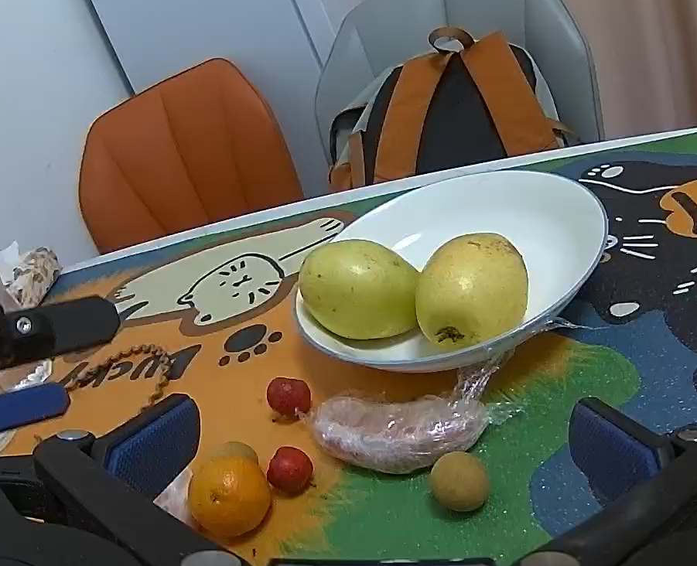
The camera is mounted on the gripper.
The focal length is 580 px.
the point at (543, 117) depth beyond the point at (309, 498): 0.422m
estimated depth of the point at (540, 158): 0.518m
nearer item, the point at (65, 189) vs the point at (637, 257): the point at (637, 257)
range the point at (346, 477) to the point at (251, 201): 0.985m
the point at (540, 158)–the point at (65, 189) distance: 1.024m
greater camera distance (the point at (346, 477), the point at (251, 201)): the point at (251, 201)
